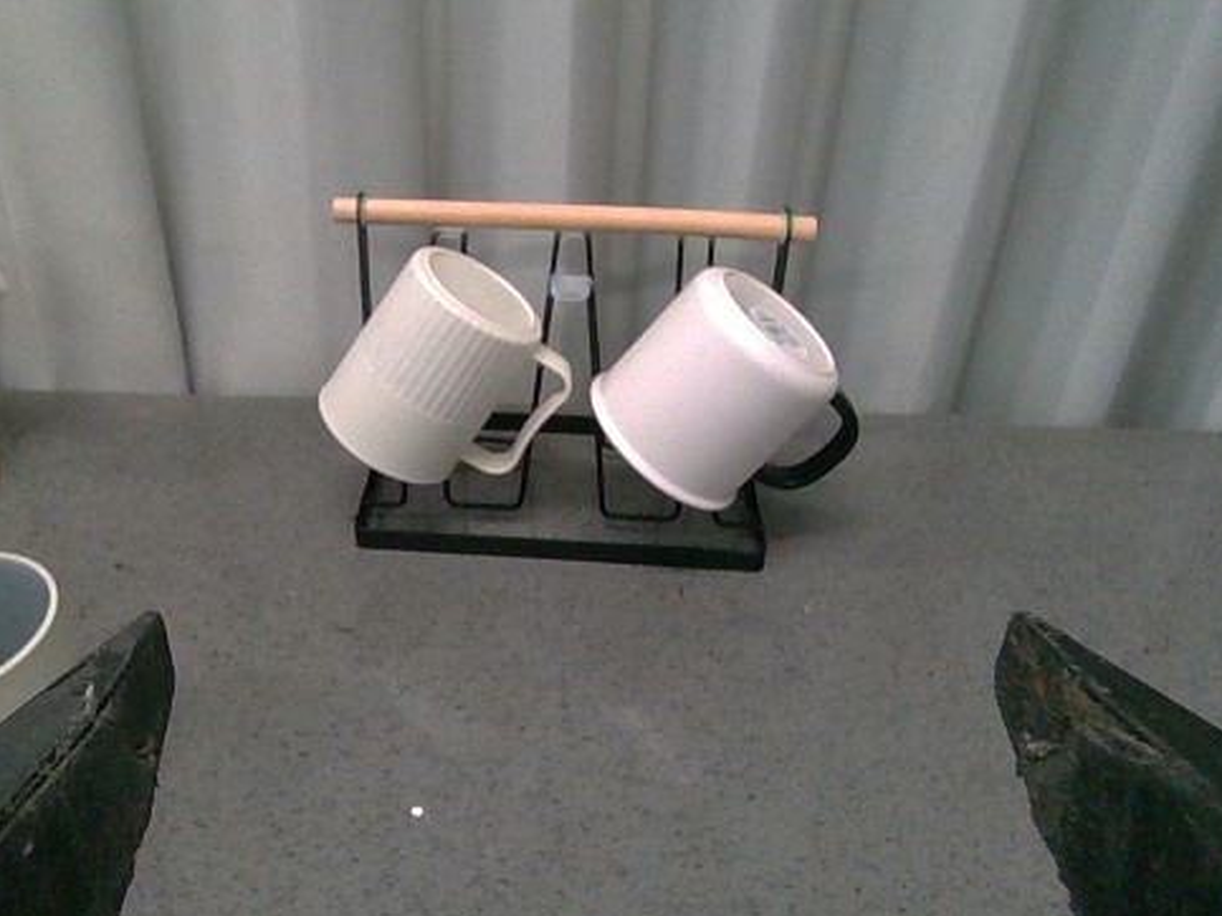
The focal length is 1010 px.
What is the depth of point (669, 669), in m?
0.483
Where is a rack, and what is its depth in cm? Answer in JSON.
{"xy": [573, 502], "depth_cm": 59.7}
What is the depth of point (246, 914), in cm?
37.4
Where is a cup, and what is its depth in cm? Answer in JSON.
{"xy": [449, 340], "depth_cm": 47.4}
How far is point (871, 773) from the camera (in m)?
0.430
